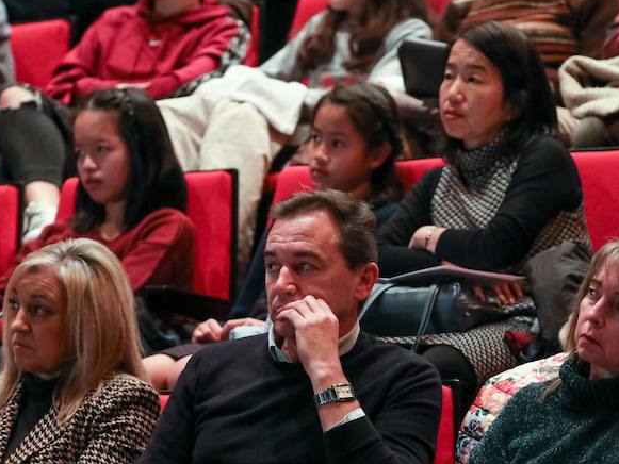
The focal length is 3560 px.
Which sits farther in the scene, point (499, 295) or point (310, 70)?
point (310, 70)

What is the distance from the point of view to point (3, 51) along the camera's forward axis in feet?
34.8

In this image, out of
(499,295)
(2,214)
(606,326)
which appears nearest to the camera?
(606,326)

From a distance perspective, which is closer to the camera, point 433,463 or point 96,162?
point 433,463

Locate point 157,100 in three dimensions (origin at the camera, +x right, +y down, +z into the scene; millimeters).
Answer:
(-427, -369, 9971)

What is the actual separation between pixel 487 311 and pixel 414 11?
2.62 meters

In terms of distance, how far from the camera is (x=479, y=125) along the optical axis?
7787 mm

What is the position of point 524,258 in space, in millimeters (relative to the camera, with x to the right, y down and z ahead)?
(454, 55, 7499)

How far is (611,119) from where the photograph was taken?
8500mm

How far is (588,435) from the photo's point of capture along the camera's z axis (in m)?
5.67

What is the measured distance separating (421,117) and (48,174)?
134cm

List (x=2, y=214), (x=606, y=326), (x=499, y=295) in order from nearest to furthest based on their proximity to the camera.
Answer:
(x=606, y=326) < (x=499, y=295) < (x=2, y=214)

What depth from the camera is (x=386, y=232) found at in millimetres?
7964

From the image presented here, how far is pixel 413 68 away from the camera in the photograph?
883 centimetres

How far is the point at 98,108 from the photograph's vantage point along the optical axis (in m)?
8.42

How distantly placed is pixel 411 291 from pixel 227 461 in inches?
48.7

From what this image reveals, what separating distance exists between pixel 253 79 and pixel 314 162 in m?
1.39

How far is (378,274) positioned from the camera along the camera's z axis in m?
7.21

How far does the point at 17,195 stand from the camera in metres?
9.28

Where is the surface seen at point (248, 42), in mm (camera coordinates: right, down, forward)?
(-176, -552, 10335)

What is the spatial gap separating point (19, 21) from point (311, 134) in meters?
3.83

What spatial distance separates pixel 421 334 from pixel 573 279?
1.21 feet

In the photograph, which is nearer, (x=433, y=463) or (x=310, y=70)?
(x=433, y=463)
